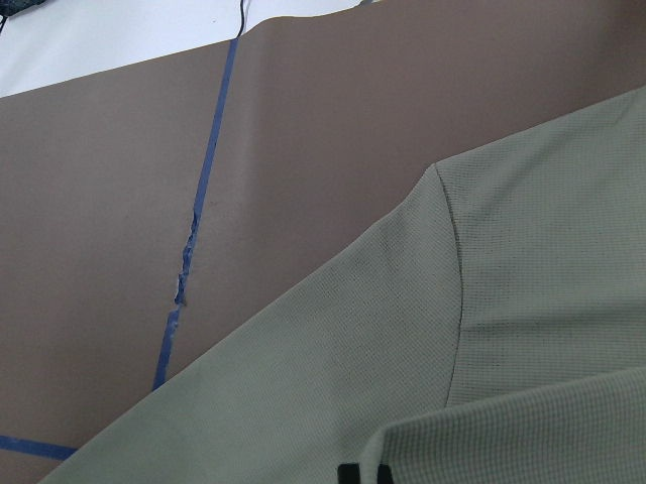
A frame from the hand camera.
Ranking the spot at pixel [630, 376] and the spot at pixel [620, 45] by depth, the farther comes out as the spot at pixel [620, 45].
Ranking the spot at pixel [298, 90] and the spot at pixel [60, 85] by depth, the farther comes out as the spot at pixel [60, 85].
Ranking the spot at pixel [134, 452] and the spot at pixel [106, 269] by depth, the farther comes out as the spot at pixel [106, 269].
In this image, the depth of the spot at pixel [411, 101] is roughly 368 mm.
The spot at pixel [630, 376] lies at a distance from the spot at pixel [106, 269] of about 396 mm.
